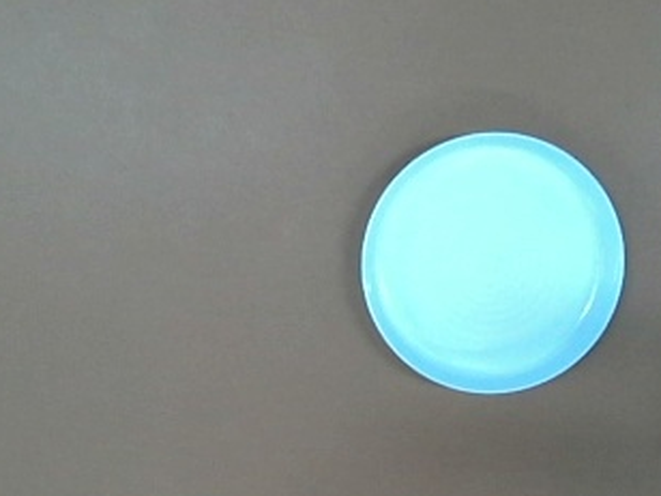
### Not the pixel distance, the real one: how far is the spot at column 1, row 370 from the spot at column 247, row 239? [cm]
21.4

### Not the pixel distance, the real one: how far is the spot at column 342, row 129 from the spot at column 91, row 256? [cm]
20.6

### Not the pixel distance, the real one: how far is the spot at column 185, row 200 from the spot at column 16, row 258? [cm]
13.5

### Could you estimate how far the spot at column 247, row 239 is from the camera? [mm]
615

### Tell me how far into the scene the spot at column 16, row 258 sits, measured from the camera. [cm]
62.4

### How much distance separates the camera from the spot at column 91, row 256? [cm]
62.1

